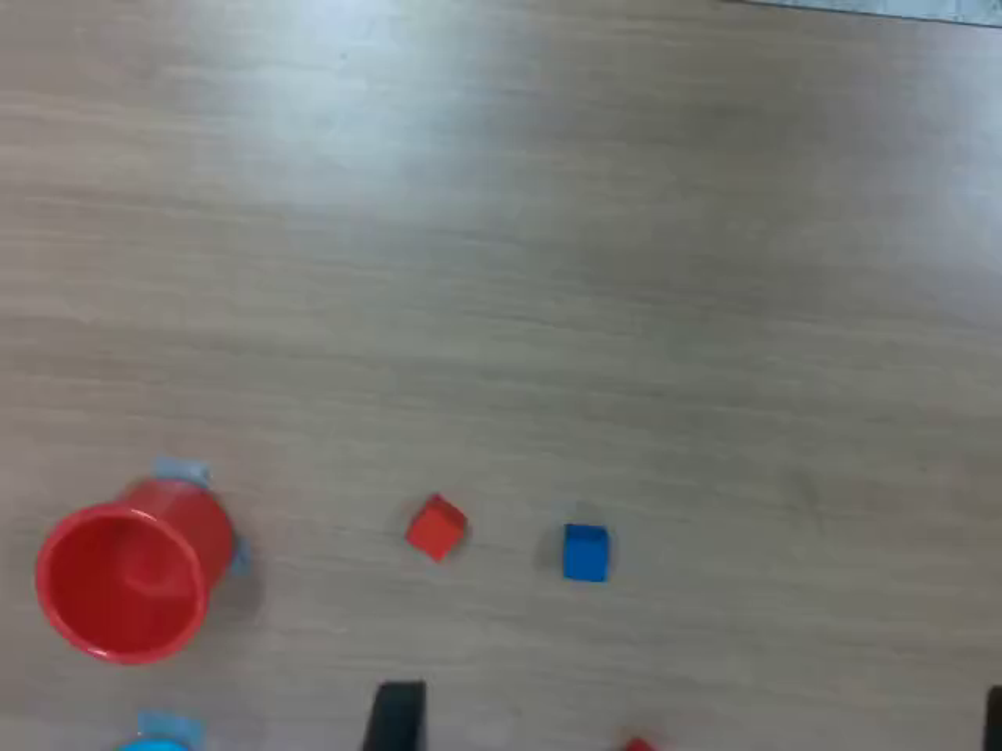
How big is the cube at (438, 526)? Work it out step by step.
Physical size: about 3.1 cm
Edges: (420, 549), (454, 508)
Apparent size = sqrt((454 - 420)^2 + (549 - 508)^2) = 53 px
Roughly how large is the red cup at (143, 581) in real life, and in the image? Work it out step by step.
Physical size: about 9.1 cm
Edges: (106, 504), (177, 650)
Apparent size = sqrt((177 - 106)^2 + (650 - 504)^2) = 162 px
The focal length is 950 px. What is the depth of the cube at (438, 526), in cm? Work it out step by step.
Distance = focal length * physical size / apparent size = 950 * 3.1 / 53 = 55.6 cm
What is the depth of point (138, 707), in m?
0.628
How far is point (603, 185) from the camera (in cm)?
53.9
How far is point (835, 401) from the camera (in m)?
0.561
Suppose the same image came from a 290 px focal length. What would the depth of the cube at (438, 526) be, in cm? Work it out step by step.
Distance = focal length * physical size / apparent size = 290 * 3.1 / 53 = 17.0 cm
